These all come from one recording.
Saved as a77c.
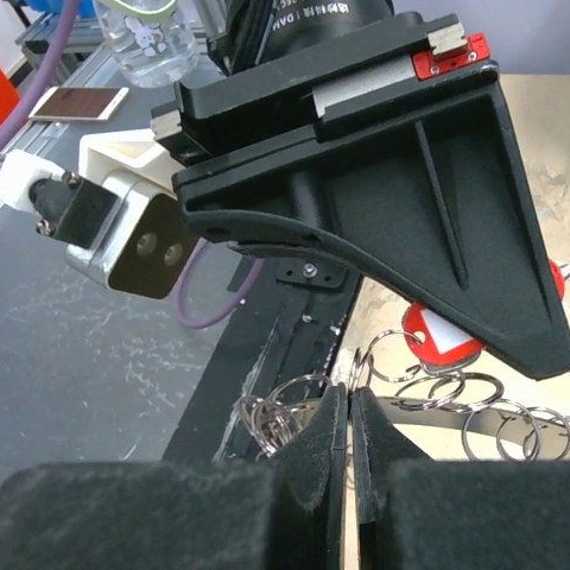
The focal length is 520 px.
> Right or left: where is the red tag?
right
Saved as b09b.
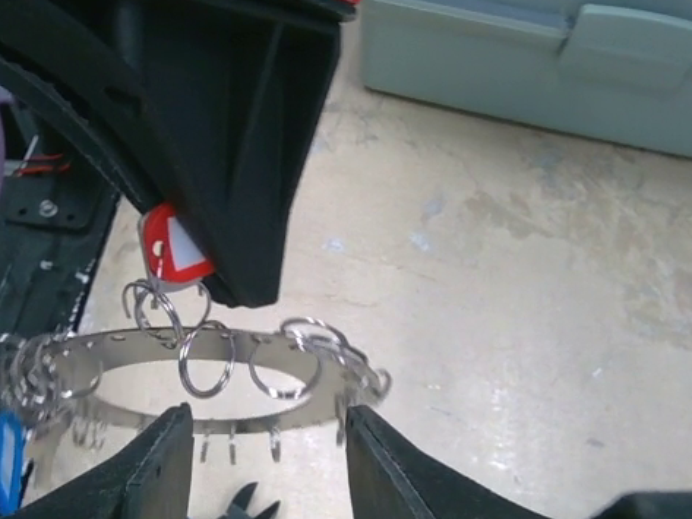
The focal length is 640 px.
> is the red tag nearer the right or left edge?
left
